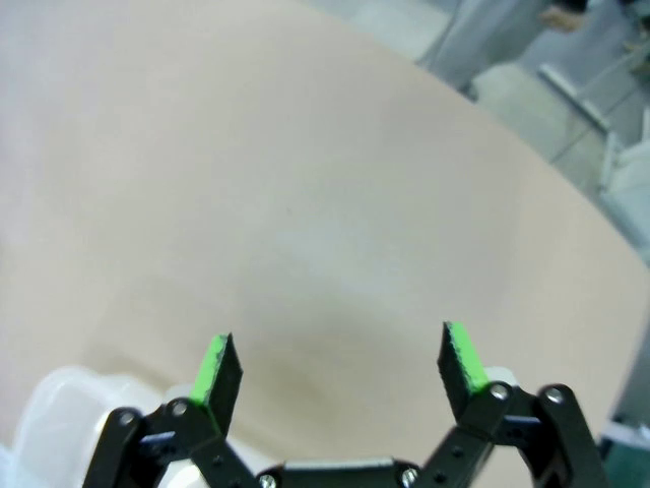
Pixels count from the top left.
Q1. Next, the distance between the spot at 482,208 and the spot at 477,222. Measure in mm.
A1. About 15 mm.

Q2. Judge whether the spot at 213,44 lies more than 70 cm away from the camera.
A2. No.

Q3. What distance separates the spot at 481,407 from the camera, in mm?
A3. About 89 mm.

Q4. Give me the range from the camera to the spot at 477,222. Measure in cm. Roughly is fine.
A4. About 34 cm.

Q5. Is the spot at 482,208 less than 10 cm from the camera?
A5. No.

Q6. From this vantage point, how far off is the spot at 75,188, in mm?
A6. About 291 mm.

